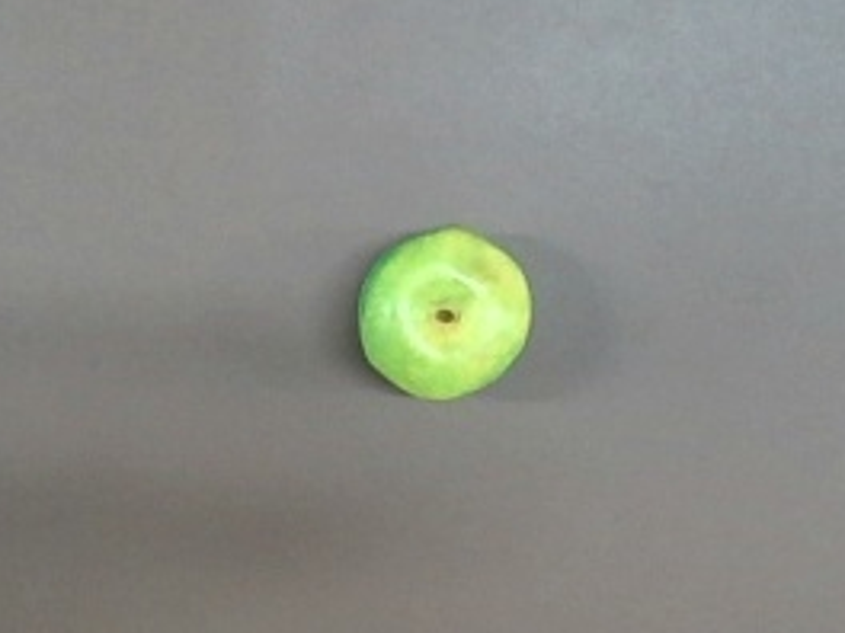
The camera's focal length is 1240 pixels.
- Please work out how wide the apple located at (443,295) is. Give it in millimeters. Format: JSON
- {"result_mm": 76}
